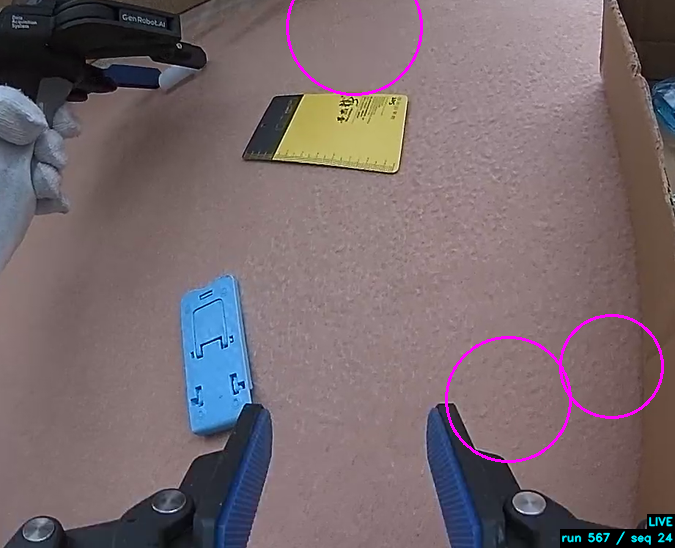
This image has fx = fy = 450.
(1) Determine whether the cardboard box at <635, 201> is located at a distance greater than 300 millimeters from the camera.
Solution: nope
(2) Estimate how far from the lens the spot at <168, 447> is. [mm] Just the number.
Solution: 209
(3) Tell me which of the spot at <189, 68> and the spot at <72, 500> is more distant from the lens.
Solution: spot at <189, 68>
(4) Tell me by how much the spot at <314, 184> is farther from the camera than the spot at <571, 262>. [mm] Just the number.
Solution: 64
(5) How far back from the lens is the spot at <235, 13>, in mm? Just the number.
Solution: 337
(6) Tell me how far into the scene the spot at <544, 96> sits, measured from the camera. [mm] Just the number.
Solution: 199
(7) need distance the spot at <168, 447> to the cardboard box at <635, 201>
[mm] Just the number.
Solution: 244
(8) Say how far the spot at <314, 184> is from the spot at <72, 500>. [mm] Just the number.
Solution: 244
